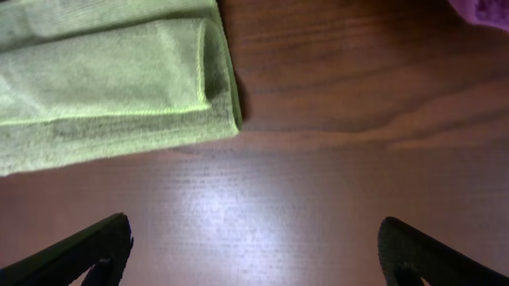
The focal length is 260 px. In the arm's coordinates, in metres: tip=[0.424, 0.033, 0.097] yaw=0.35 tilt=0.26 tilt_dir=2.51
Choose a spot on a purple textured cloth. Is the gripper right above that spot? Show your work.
Purple textured cloth: pixel (481, 13)
Where the gripper would land: (273, 158)
Offset right in the picture ~ 0.100 m
Offset up in the picture ~ 0.088 m
Picture right, in the arm's axes = (cos(yaw), sin(yaw)) = (cos(0.35), sin(0.35)) = (0.939, 0.343)
Picture up, in the arm's axes = (-sin(yaw), cos(yaw)) = (-0.343, 0.939)
Move = offset right * picture right + offset up * picture up = 0.100 * (0.939, 0.343) + 0.088 * (-0.343, 0.939) = (0.064, 0.117) m
New position = tip + move = (0.424, 0.033) + (0.064, 0.117) = (0.488, 0.150) m
Length of the move = sqrt(0.064**2 + 0.117**2) = 0.133 m
Lined up (within 0.02 m)? 0.133 >= 0.02, so no
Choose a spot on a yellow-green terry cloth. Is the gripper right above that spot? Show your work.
Yellow-green terry cloth: pixel (119, 87)
Where the gripper would land: (273, 158)
Offset right in the picture ~ -0.109 m
Offset up in the picture ~ 0.052 m
Picture right, in the arm's axes = (cos(yaw), sin(yaw)) = (cos(0.35), sin(0.35)) = (0.939, 0.343)
Picture up, in the arm's axes = (-sin(yaw), cos(yaw)) = (-0.343, 0.939)
Move = offset right * picture right + offset up * picture up = -0.109 * (0.939, 0.343) + 0.052 * (-0.343, 0.939) = (-0.120, 0.011) m
New position = tip + move = (0.424, 0.033) + (-0.120, 0.011) = (0.304, 0.044) m
Length of the move = sqrt((-0.120)**2 + 0.011**2) = 0.121 m
Lined up (within 0.02 m)? 0.121 >= 0.02, so no
